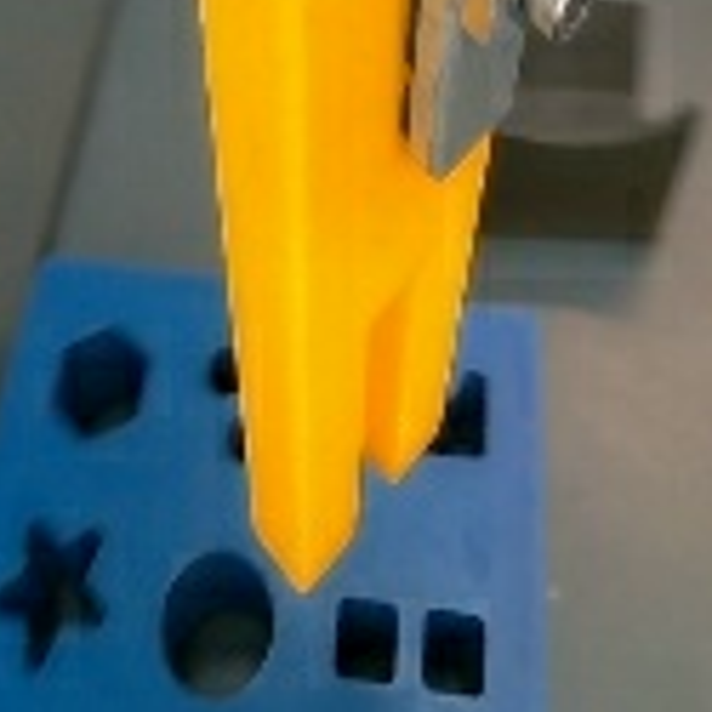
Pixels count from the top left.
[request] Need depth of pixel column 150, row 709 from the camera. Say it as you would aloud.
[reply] thirty-three centimetres
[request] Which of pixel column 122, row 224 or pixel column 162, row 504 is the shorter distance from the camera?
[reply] pixel column 162, row 504
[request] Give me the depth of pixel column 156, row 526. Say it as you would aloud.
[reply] thirty-six centimetres
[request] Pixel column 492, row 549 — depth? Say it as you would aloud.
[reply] thirty-six centimetres
